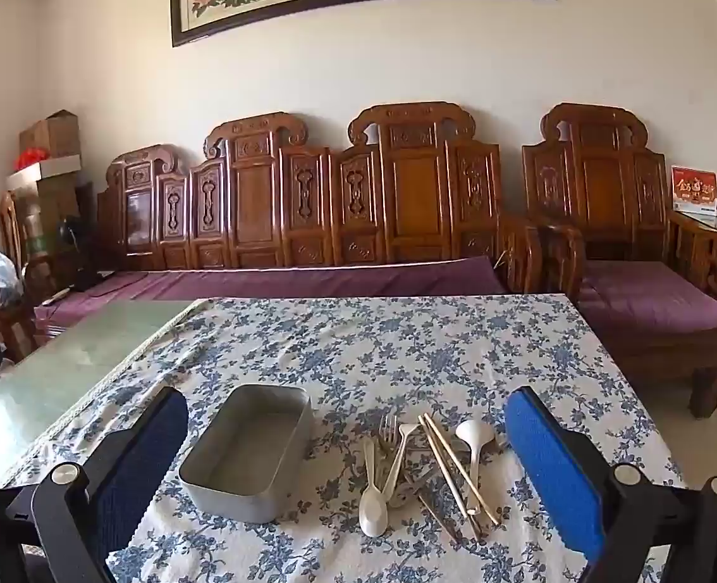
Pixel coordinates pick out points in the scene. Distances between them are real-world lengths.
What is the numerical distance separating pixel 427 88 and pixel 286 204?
785 millimetres

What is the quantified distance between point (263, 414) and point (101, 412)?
1.037 ft

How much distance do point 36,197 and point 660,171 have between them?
3.06 m

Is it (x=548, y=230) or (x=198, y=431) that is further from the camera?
(x=548, y=230)

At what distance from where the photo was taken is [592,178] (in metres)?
1.36

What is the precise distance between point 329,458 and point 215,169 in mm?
1576

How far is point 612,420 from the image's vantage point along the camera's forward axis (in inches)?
18.23

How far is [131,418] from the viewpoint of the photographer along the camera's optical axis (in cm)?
56.4

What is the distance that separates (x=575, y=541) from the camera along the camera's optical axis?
6.3 centimetres

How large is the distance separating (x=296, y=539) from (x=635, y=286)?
1250mm

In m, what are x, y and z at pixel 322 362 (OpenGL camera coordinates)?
(-0.067, -0.131, -0.711)

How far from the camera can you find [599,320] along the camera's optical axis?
3.068ft

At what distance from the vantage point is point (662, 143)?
1.28 m

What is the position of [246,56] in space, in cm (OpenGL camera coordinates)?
(-51.5, 109.1, -151.7)

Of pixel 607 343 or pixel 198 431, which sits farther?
pixel 607 343

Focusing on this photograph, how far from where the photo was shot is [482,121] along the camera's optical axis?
1454 mm

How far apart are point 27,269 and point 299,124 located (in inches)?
60.27

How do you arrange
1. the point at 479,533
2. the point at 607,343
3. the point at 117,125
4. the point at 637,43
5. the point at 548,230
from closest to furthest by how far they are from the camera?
the point at 479,533
the point at 607,343
the point at 548,230
the point at 637,43
the point at 117,125

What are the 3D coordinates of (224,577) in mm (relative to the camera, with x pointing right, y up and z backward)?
(-136, -299, -308)

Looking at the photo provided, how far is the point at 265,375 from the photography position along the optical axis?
680mm

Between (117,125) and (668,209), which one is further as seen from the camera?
(117,125)

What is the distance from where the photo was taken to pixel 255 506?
0.37 meters

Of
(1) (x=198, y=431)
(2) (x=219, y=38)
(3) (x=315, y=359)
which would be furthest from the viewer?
(2) (x=219, y=38)
